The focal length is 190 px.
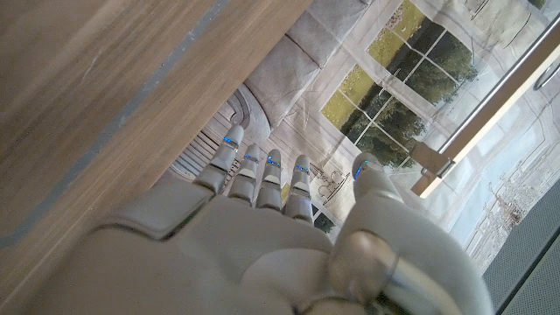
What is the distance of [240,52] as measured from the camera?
1.119ft

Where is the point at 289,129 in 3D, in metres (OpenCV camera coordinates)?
(0.014, -0.087, 0.516)

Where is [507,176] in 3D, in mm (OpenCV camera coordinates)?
(649, 31, 564)

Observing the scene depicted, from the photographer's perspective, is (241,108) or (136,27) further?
(241,108)

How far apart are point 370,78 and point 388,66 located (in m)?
0.053

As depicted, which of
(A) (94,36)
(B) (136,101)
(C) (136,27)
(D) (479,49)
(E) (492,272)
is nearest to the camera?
(A) (94,36)

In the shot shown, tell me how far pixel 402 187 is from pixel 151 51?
0.581 metres

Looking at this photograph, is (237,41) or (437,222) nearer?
(237,41)

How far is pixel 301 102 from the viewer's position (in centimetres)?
50.7

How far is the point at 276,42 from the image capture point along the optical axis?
469 millimetres

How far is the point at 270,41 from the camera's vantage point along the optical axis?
0.432 meters

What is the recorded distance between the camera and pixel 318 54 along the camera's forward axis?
497mm

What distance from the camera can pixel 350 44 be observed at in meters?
0.504

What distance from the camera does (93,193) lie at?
26.9cm

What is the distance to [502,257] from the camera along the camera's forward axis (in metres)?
1.099

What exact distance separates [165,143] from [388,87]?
1.757 ft

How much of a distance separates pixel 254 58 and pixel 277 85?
0.311ft

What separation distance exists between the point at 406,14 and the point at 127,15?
1.989ft

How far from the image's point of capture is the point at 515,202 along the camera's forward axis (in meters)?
0.595

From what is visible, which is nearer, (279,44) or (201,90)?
(201,90)

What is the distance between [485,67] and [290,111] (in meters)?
0.494

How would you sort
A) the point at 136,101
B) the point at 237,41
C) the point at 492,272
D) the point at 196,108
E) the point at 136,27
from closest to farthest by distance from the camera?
1. the point at 136,27
2. the point at 136,101
3. the point at 237,41
4. the point at 196,108
5. the point at 492,272

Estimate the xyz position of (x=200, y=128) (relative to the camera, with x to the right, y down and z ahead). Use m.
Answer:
(-0.193, -0.078, 0.450)
